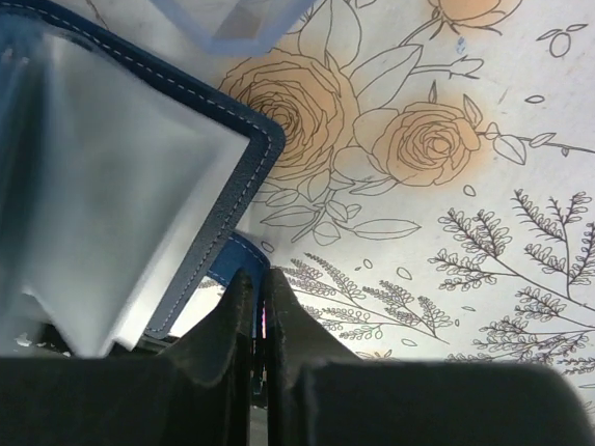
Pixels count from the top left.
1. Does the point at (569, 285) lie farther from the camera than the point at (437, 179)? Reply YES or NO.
YES.
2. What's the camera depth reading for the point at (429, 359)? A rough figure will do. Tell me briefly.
Roughly 18 cm from the viewpoint.
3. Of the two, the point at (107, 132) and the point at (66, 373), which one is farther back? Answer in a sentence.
The point at (107, 132) is further.
